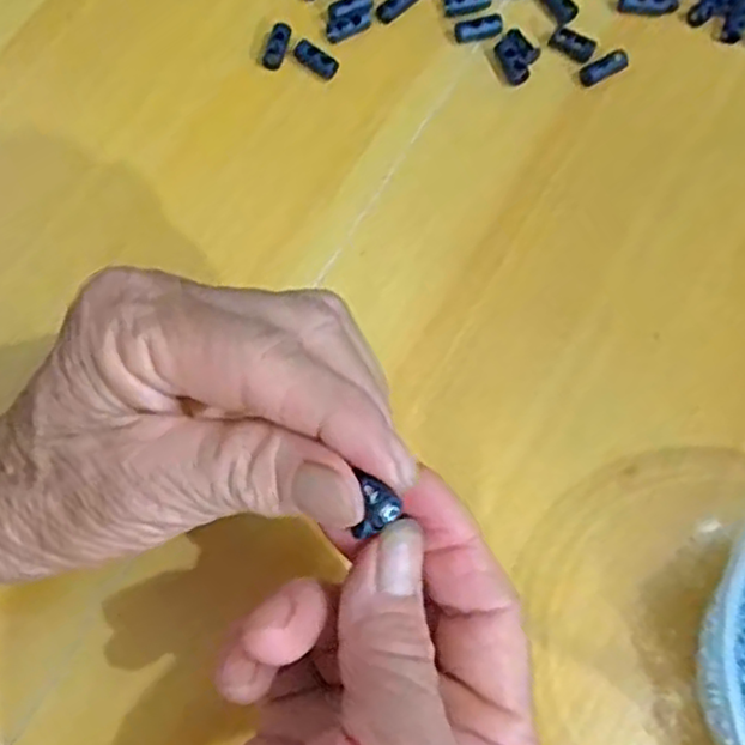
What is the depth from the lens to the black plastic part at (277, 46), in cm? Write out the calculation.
Edges: (284, 22), (268, 70)
Physical size across the view ≈ 2.0 cm
Size in the image = √((284 − 268)² + (70 − 22)²) = 51 px
Focal length ≈ 810 px
Depth = focal length × physical size / size in the image = 810 × 2.0 / 51 = 31.8 cm
